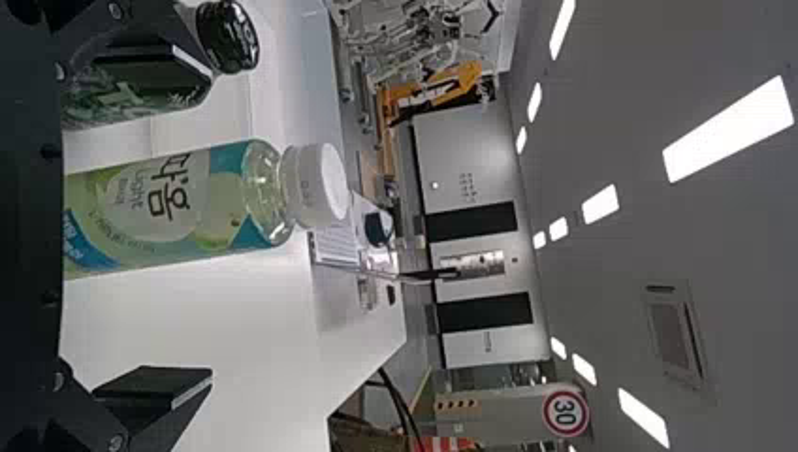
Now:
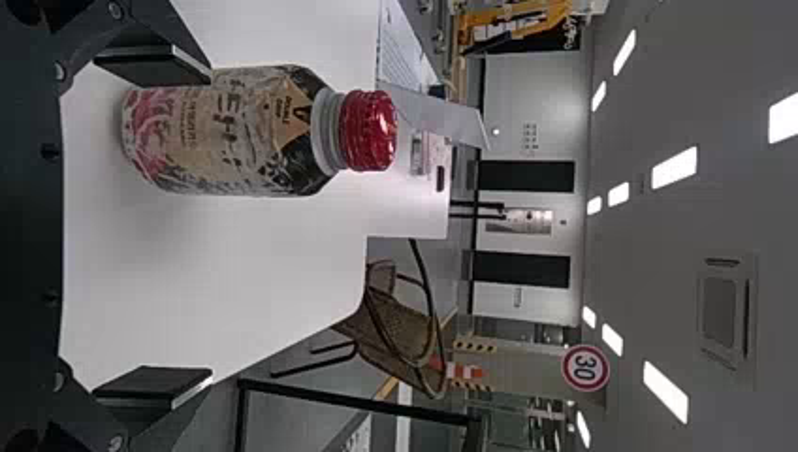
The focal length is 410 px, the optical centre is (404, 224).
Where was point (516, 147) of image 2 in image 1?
[457, 197]
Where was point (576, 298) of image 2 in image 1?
[542, 331]
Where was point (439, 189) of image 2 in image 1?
[391, 302]
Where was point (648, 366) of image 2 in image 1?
[623, 393]
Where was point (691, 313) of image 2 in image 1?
[647, 338]
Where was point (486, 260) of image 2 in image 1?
[449, 311]
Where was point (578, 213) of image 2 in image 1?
[527, 249]
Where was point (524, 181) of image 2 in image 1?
[470, 229]
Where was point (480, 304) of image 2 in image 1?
[453, 356]
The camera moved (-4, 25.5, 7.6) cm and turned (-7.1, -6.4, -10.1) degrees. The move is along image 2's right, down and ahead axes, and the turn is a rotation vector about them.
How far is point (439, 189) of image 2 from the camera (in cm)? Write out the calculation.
Same point in image 1: (391, 302)
Lens distortion: small
Without the rotation = (391, 302) rotated by (7.1, 6.4, 10.1) degrees = (428, 251)
Parallax in y = 251 - 189 = 62 px
Pixels from centre = 251 - 224 = 27 px
Depth = (focal length * move down - pixels from centre * move ahead) / parallax = (410 * 25.5 - 27 * 7.6) / 62 = (10455 - 205.2) / 62 = 10249.8 / 62 = 165.3 cm
